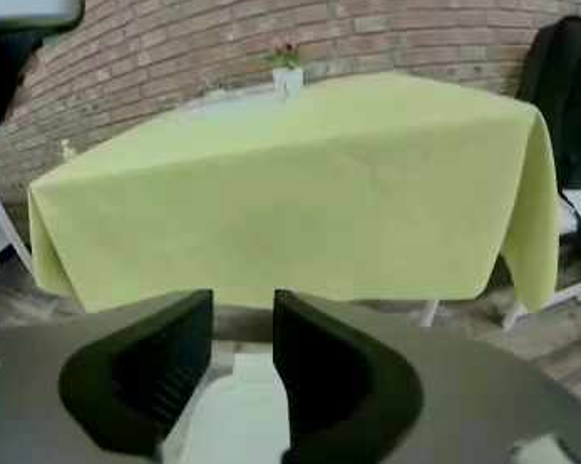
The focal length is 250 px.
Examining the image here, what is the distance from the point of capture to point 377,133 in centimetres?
25.2

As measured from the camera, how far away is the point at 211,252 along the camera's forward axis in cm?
34.8

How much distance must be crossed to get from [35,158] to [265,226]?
4.875 ft

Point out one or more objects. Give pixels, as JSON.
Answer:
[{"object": "white lid", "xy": [226, 454]}]

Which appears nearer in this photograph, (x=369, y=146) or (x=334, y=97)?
(x=369, y=146)

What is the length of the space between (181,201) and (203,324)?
0.788ft

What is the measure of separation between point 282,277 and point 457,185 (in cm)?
25.3

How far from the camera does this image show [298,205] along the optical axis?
0.982ft

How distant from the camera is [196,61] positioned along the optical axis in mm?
672

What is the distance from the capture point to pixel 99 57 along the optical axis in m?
0.637

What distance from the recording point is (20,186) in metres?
1.032

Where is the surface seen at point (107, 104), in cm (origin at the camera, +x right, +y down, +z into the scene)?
(-72.3, -48.1, 75.4)

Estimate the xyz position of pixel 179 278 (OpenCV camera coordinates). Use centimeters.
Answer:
(-17.2, 8.0, 38.5)

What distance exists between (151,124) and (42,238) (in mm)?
405

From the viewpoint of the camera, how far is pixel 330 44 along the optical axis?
645mm

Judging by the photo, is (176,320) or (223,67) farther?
(223,67)

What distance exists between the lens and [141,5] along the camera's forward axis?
539 mm

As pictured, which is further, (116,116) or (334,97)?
(116,116)
